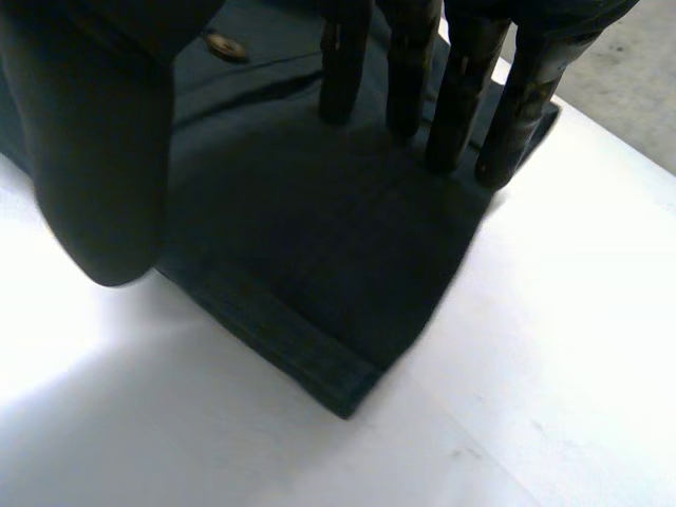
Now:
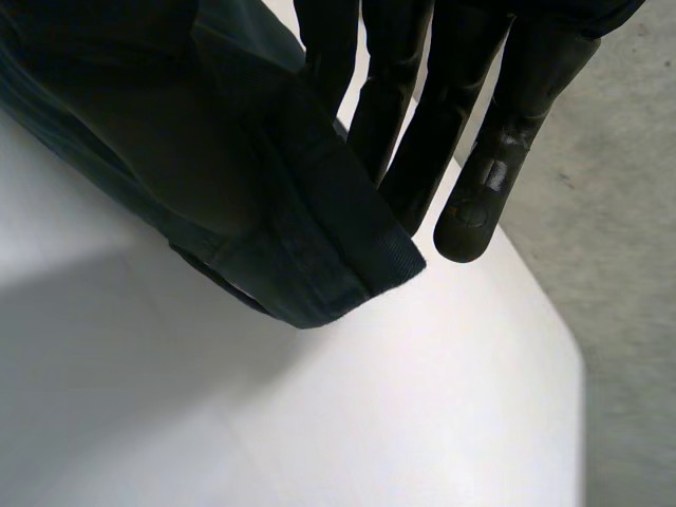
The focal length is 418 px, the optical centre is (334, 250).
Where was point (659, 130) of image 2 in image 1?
out of view
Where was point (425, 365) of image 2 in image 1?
out of view
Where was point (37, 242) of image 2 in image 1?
[364, 423]
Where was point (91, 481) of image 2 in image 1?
out of view
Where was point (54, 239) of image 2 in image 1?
[376, 412]
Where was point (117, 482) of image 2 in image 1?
out of view
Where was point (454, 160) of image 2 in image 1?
[634, 150]
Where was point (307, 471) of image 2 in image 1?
out of view
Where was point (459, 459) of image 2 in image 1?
out of view
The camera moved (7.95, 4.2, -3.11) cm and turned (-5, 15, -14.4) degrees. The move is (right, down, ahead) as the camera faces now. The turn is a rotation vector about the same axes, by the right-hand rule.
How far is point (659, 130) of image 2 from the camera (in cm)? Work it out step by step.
Same point in image 1: out of view, so can't triangulate
Depth ≈ 50.7 cm
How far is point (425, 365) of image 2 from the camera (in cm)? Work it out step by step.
Same point in image 1: out of view, so can't triangulate
Depth ≈ 31.8 cm
